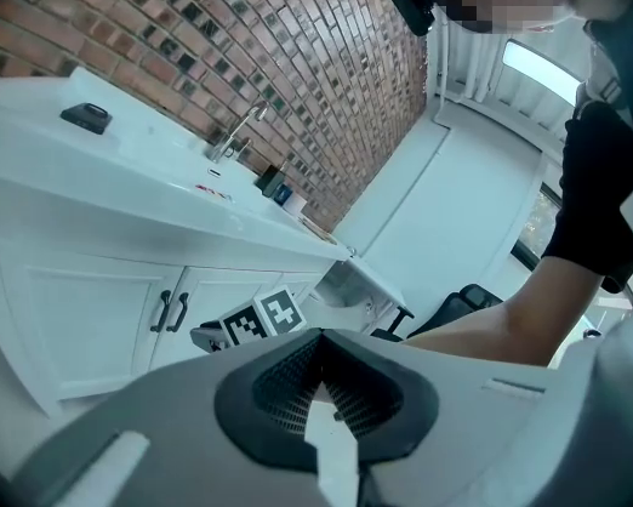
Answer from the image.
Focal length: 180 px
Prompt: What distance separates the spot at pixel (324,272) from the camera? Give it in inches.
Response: Somewhere near 32.3 in.

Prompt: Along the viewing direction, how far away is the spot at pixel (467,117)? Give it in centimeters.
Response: Its depth is about 126.5 cm.

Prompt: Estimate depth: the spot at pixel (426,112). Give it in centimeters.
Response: 145.6 cm.

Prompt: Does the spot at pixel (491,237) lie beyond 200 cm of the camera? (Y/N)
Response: N.

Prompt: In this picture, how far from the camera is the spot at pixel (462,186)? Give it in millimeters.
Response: Roughly 1293 mm.

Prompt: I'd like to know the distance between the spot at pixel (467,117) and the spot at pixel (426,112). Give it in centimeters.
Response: approx 44.9 cm

